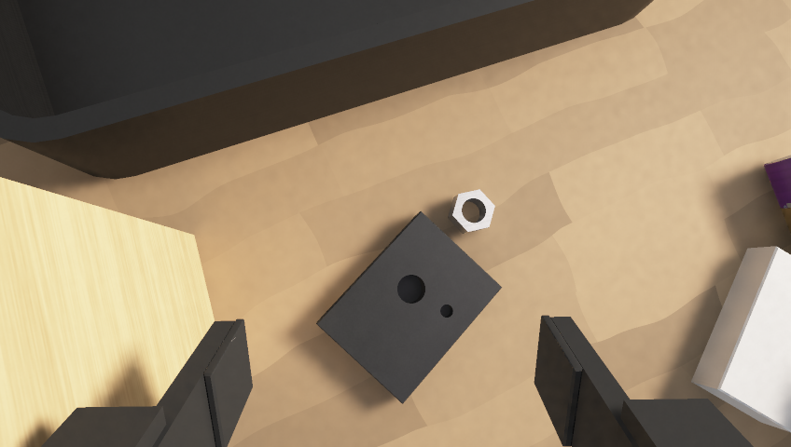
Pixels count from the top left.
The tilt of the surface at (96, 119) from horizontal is 0 degrees.
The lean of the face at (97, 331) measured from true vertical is 0 degrees.
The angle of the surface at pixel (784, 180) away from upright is 0 degrees.
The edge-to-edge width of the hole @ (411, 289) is 0.013 metres.
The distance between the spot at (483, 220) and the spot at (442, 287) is 0.039 metres.
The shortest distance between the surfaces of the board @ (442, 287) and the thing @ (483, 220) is 0.009 metres.
